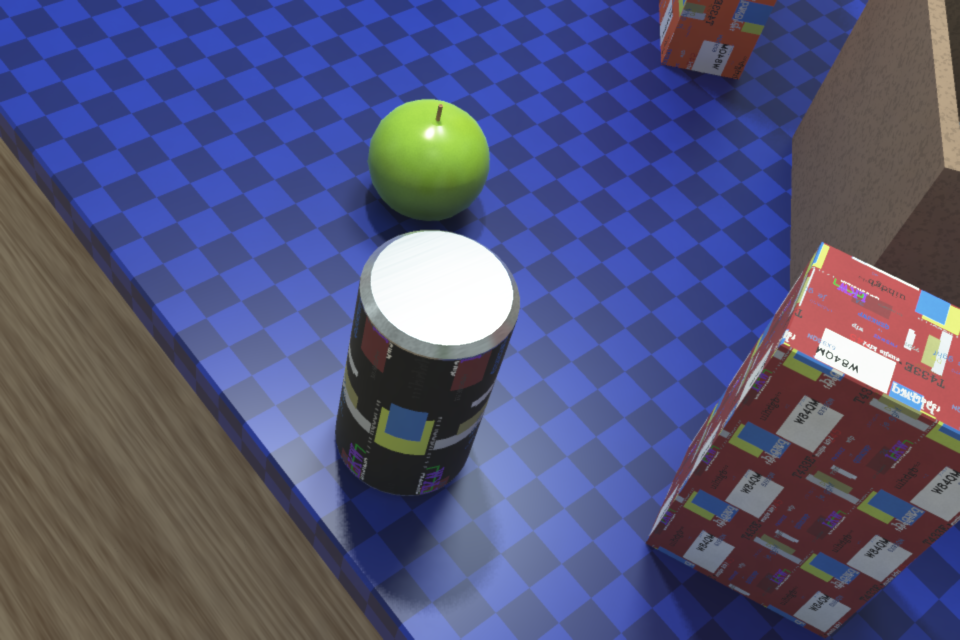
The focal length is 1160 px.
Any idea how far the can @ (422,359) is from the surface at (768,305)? Around 11.1 inches.
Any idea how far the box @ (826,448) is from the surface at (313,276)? Around 11.2 inches.
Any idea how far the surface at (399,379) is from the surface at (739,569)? Around 7.5 inches.
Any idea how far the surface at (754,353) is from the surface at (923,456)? Around 3.6 inches.
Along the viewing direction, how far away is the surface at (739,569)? Around 21.0 inches.
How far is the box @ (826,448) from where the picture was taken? Around 17.7 inches.
